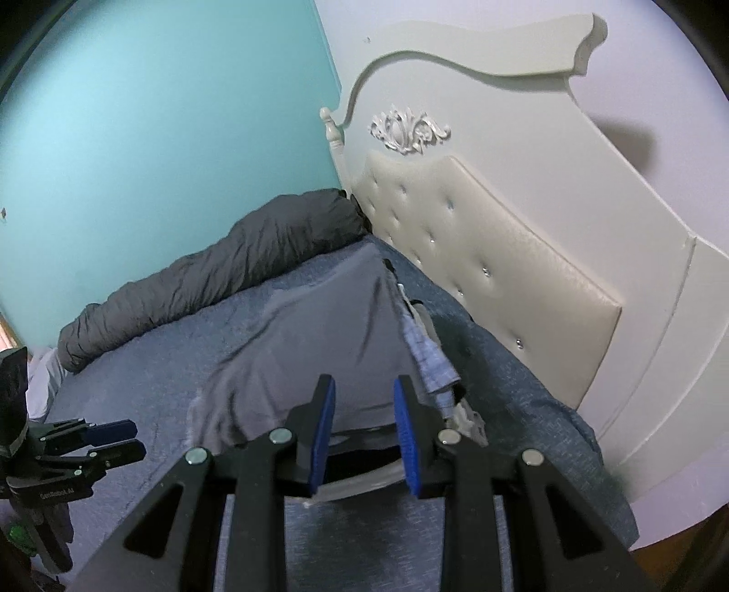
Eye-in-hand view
The camera sees the spot at pixel (308, 120) at a depth of 40.6 inches.
Looking at the spot at pixel (456, 399) and the spot at pixel (214, 289), what sits nearer the lens is the spot at pixel (456, 399).
The spot at pixel (190, 292) has a depth from the camera of 38.8 inches.
A straight line from the spot at pixel (202, 284) to the spot at pixel (254, 275) would be 9.1 inches long.
The estimated depth of the spot at pixel (252, 223) from the camera is 40.4 inches.
The z-distance from the camera to the spot at pixel (254, 275) is 39.4 inches.
